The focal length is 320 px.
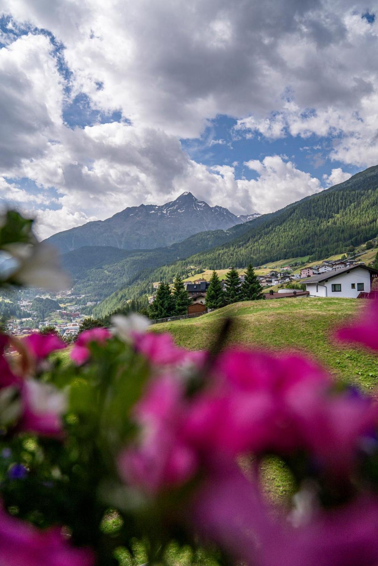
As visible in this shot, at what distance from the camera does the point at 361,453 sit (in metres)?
0.24

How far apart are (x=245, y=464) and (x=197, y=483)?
10 centimetres

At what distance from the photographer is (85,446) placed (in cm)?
35

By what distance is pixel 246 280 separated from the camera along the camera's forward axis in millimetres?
36938

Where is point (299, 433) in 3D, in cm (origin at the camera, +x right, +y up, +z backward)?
(8, -11, -23)

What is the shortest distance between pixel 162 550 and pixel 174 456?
14 centimetres

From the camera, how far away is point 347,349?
36.1ft

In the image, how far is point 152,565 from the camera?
0.98 ft

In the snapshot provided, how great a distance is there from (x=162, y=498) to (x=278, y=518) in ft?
0.26

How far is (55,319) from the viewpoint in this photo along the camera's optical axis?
76.8 metres

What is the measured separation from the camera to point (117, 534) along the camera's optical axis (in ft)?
1.04

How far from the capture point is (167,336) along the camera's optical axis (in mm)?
534

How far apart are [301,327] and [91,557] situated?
46.2ft

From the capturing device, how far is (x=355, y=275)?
28.6 metres

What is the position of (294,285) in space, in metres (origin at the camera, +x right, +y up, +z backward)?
(18.87, -0.53, -57.38)

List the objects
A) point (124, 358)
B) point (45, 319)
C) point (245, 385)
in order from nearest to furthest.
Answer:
point (245, 385) → point (124, 358) → point (45, 319)

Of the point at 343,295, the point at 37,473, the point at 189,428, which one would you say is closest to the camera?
the point at 189,428

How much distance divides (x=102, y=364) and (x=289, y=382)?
19 centimetres

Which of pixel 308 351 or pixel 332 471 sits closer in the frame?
pixel 332 471

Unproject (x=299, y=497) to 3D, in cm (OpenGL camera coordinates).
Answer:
(9, -18, -27)

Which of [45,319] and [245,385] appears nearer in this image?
[245,385]

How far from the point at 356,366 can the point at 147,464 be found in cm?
1111

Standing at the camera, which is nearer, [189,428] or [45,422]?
[189,428]
